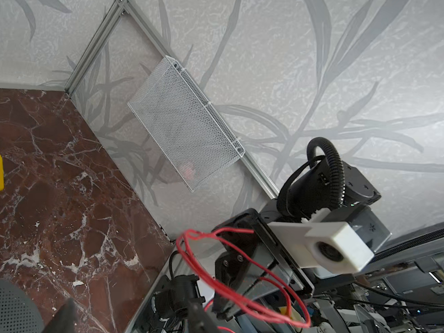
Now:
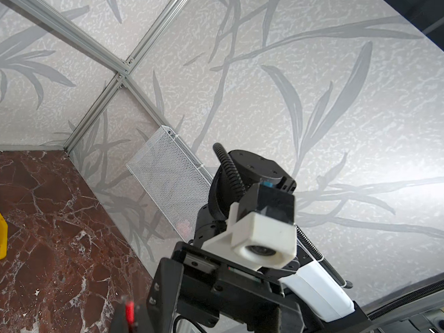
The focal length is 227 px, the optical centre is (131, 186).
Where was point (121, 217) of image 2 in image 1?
[125, 161]
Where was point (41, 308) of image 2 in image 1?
[41, 238]
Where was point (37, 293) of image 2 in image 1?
[37, 225]
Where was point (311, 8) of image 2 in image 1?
out of view
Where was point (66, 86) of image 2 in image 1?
[61, 13]
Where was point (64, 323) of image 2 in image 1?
[64, 253]
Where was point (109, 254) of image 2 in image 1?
[111, 195]
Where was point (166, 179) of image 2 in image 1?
[171, 120]
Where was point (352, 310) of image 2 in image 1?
moved
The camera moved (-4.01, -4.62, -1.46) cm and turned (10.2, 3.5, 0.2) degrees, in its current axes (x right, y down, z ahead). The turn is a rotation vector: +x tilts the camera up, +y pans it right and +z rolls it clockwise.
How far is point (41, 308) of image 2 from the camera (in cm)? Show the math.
Same point in image 1: (41, 238)
Lens distortion: small, but non-square pixels can throw off triangulation
Estimated depth ≈ 49.3 cm
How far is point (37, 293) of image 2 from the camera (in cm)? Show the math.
Same point in image 1: (37, 225)
Lens distortion: small, but non-square pixels can throw off triangulation
Estimated depth ≈ 50.6 cm
